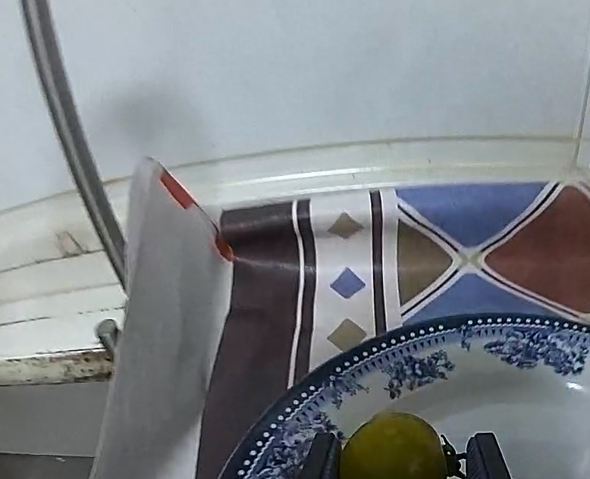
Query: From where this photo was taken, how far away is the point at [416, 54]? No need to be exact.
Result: approximately 21 centimeters
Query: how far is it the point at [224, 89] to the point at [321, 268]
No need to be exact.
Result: approximately 11 centimeters
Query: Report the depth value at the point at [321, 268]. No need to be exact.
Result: approximately 25 centimeters
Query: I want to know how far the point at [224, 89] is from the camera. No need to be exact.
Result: approximately 23 centimeters
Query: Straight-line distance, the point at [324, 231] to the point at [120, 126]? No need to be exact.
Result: approximately 13 centimeters
